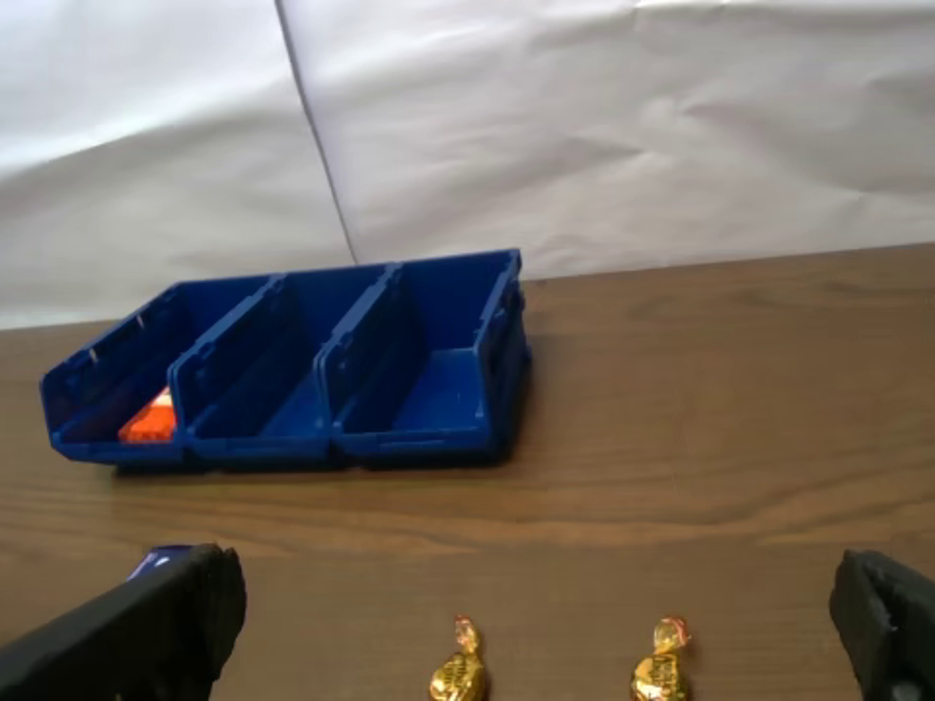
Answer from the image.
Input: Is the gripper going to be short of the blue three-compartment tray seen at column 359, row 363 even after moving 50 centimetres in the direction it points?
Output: No
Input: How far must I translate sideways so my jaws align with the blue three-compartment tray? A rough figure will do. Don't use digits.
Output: Left by twelve centimetres
